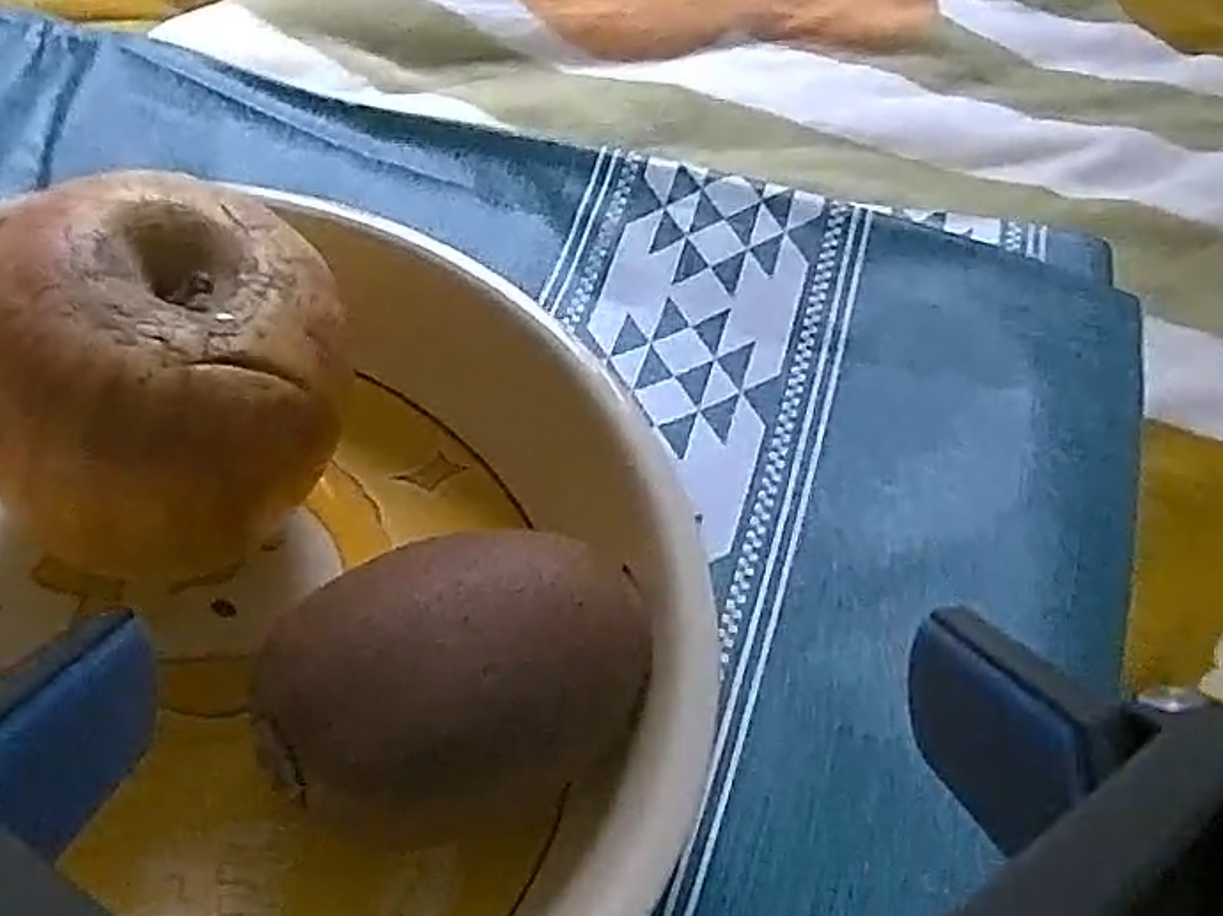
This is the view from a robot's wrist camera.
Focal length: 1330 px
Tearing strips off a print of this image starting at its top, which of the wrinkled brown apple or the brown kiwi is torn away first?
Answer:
The wrinkled brown apple.
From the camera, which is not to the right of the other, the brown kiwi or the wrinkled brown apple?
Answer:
The wrinkled brown apple.
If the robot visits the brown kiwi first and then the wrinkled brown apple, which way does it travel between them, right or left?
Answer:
Left.
